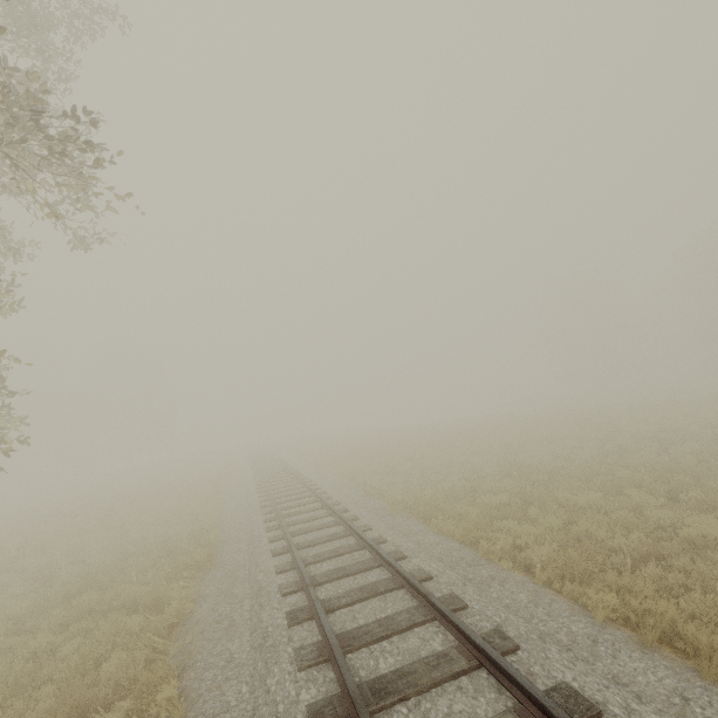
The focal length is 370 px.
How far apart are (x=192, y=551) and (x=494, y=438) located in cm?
1805

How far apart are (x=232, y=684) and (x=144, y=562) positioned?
7.33 metres

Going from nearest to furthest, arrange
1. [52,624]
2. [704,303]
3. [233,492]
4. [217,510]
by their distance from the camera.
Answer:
[52,624] → [217,510] → [233,492] → [704,303]

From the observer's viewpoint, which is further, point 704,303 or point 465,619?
point 704,303

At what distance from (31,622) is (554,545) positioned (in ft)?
36.7

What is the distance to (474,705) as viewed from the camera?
3788mm

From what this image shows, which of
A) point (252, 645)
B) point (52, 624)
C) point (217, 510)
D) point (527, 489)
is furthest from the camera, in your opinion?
point (217, 510)

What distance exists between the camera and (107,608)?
27.1 ft

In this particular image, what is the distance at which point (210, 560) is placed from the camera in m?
9.56

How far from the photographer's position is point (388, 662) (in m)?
4.62

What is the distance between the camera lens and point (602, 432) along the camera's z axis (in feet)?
66.6

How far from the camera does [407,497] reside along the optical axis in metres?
13.0

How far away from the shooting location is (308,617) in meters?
5.84

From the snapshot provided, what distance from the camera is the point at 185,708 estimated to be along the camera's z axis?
15.5 ft

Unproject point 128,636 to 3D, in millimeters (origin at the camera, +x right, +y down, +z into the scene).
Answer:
(-3903, 4700, 6368)

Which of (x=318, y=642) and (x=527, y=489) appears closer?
(x=318, y=642)

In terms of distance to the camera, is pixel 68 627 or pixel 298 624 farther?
pixel 68 627
